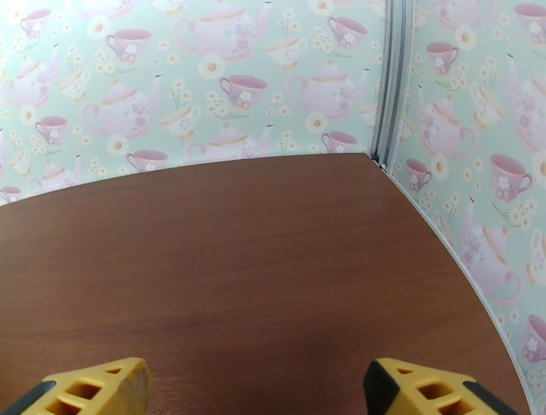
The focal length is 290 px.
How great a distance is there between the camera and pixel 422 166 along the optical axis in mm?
388

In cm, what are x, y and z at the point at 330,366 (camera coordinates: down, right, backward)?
(9.9, 4.8, -18.5)

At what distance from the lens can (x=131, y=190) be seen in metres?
0.360

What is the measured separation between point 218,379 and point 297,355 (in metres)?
0.059

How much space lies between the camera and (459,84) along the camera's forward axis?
0.264 m

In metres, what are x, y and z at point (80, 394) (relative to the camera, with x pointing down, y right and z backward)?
(0.051, -0.056, -0.062)

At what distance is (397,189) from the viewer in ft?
1.177

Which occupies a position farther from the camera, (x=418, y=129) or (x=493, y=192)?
(x=418, y=129)

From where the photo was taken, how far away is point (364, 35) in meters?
0.348

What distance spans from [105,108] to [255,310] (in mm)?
367

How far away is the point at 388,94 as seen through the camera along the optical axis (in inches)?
15.65

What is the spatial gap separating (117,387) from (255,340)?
0.146 metres

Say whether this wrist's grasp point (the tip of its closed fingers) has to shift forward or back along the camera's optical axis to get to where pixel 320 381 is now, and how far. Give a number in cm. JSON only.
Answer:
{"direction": "forward", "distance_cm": 8.6}

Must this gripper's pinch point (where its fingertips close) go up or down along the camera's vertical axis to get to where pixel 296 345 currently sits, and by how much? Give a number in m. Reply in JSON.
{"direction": "down", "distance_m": 0.037}

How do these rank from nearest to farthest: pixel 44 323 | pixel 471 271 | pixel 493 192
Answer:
1. pixel 44 323
2. pixel 493 192
3. pixel 471 271

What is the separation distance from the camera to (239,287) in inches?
9.50

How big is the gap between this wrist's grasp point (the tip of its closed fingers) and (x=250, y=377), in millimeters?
105

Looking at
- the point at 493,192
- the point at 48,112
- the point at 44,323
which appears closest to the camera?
the point at 44,323

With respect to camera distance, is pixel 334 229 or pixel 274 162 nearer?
pixel 334 229

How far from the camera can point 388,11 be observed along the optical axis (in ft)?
1.027

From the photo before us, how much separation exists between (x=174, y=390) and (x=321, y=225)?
21.5 centimetres

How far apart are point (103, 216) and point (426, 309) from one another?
1.213 feet

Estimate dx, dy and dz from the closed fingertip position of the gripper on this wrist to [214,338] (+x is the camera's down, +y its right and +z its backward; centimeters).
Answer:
(3.4, -3.9, -11.3)

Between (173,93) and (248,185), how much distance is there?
183mm

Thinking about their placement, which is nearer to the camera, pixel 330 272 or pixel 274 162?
pixel 330 272

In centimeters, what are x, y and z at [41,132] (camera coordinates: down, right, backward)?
(-16.2, -37.4, -34.6)

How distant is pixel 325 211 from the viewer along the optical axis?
319 millimetres
